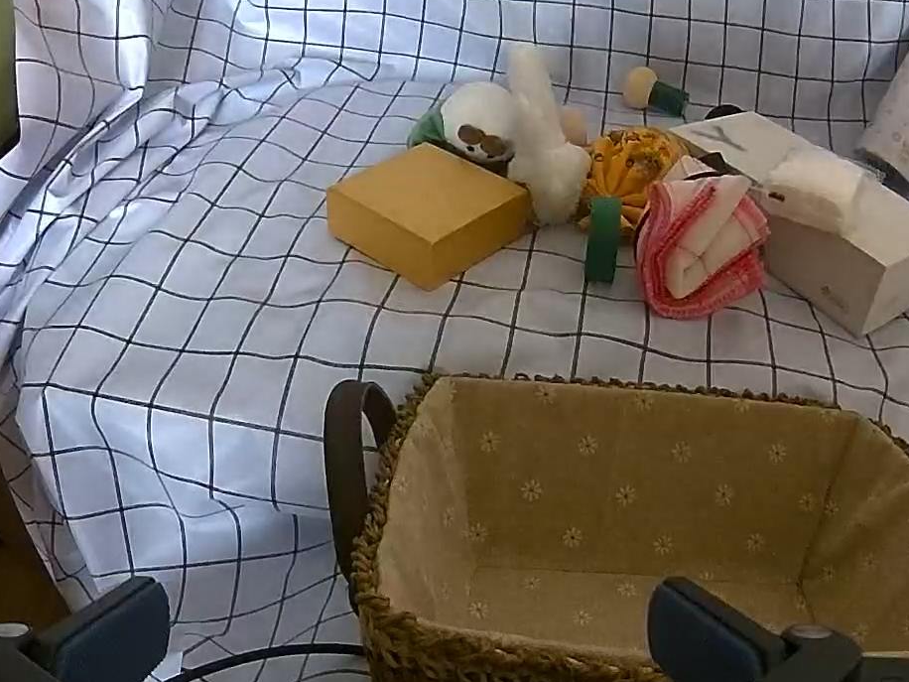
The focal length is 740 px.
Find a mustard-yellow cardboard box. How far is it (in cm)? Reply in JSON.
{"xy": [425, 210], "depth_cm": 39.3}
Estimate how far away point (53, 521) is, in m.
0.416
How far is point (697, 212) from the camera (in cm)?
34.0
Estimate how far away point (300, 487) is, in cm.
35.2
